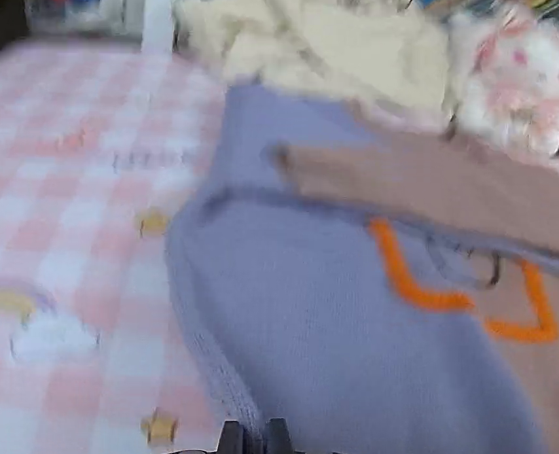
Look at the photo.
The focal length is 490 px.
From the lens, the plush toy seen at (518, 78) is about 20.0 in away.
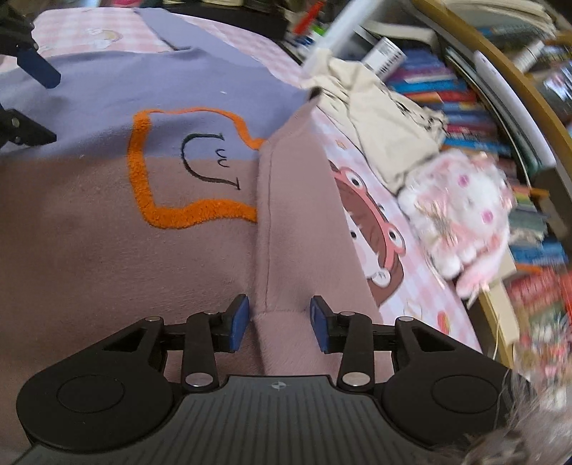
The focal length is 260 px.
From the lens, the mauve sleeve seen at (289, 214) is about 7.8 in away.
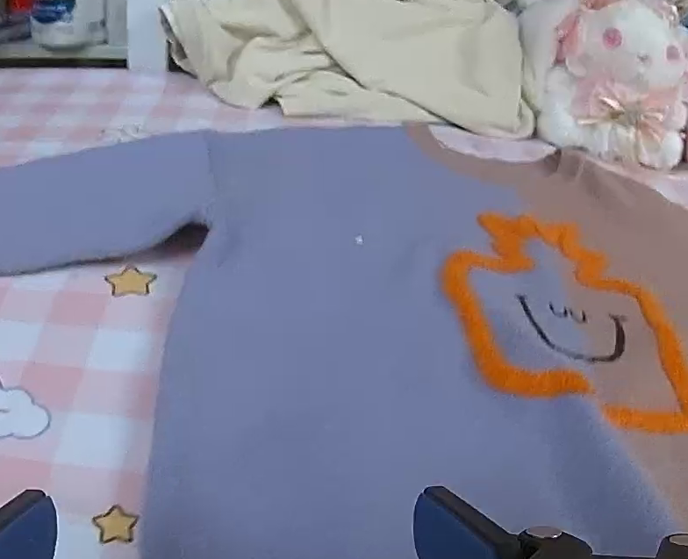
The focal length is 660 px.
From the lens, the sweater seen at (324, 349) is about 11.1 in away.
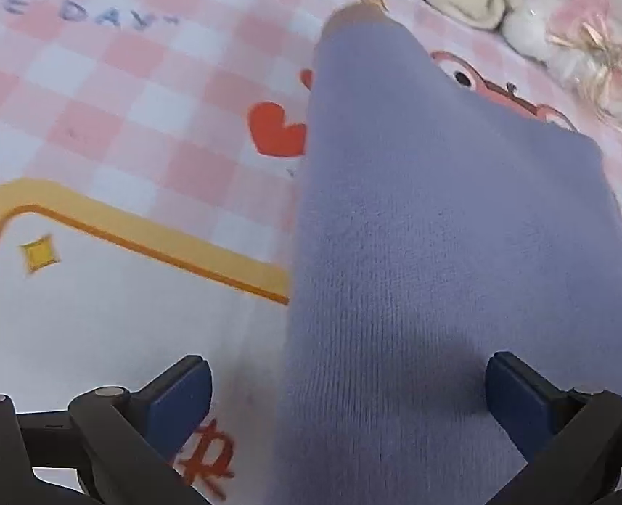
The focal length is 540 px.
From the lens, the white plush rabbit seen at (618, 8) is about 13.1 in away.
